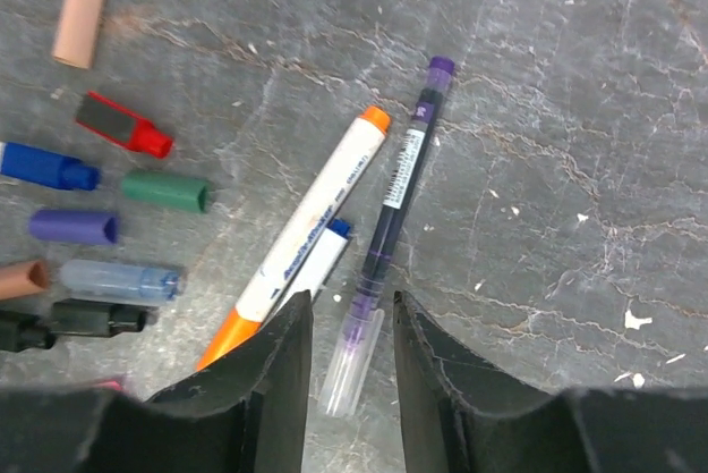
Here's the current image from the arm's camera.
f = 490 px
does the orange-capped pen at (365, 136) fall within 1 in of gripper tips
Nope.

